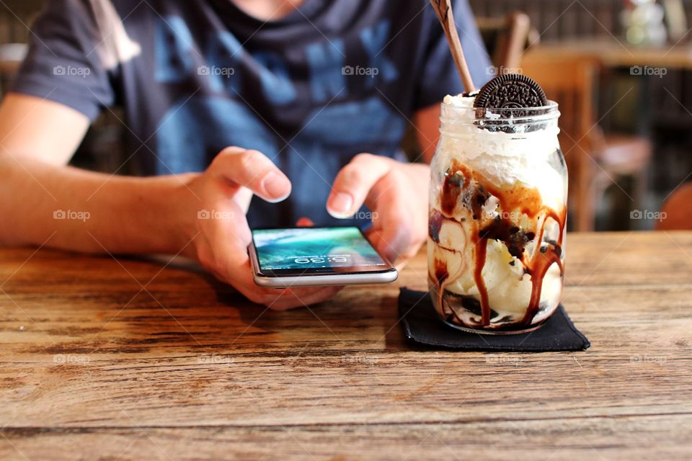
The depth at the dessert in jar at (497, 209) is 0.526 meters.
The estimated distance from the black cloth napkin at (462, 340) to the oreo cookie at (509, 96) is 0.135 meters.
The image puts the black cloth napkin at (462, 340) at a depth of 0.542 meters.
